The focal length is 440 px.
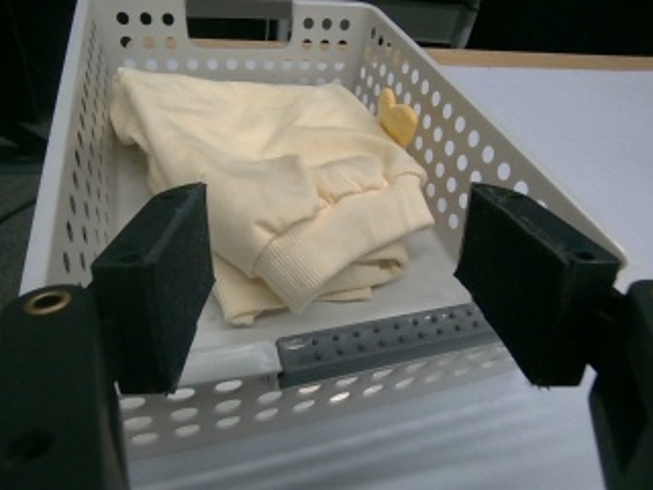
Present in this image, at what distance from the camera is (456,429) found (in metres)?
0.20

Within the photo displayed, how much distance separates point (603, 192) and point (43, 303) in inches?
15.51

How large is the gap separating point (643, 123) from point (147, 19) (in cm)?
48.4

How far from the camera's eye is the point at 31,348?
0.06 m

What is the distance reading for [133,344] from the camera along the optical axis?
0.250 ft

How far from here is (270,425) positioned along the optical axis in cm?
17.9

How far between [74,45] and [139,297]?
8.34 inches

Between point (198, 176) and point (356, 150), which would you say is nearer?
point (198, 176)

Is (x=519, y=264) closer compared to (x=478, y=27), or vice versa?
(x=519, y=264)

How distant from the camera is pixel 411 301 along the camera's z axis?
0.800ft

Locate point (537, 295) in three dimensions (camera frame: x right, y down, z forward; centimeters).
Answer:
(4.0, 0.9, 8.4)

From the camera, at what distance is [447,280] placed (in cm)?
26.0

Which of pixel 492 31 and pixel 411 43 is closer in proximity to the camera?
pixel 411 43

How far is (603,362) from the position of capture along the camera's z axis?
0.253 ft

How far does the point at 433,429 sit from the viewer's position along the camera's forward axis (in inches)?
7.70

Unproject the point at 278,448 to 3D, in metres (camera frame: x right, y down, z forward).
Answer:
(-0.020, 0.083, 0.180)
